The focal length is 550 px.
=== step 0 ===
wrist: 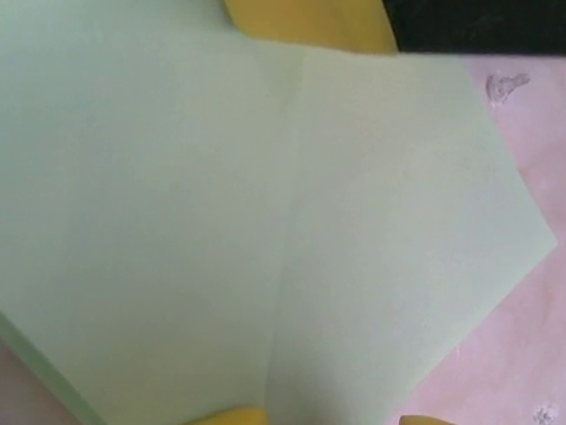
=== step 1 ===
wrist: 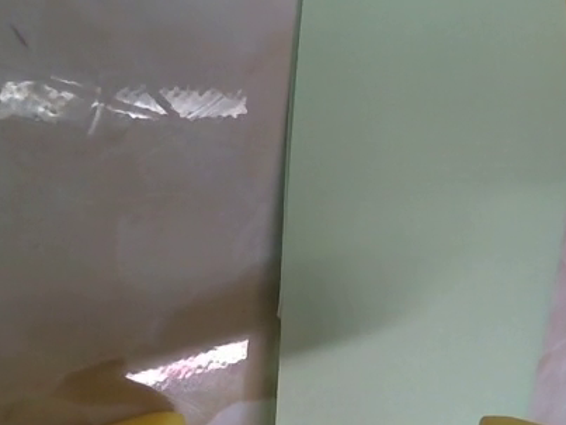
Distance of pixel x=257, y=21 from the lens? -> 8.4 cm.
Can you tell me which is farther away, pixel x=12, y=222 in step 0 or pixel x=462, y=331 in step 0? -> Pixel x=462, y=331 in step 0.
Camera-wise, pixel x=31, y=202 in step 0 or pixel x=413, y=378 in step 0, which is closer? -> Pixel x=31, y=202 in step 0.
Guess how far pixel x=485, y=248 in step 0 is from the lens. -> 11.7 cm.
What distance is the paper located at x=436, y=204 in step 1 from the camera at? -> 11.7 cm.
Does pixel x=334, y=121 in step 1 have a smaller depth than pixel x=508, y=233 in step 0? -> Yep.
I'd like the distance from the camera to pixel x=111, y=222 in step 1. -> 7.9 cm.
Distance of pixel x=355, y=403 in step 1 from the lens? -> 11.8 cm.
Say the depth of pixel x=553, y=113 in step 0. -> 12.7 cm.
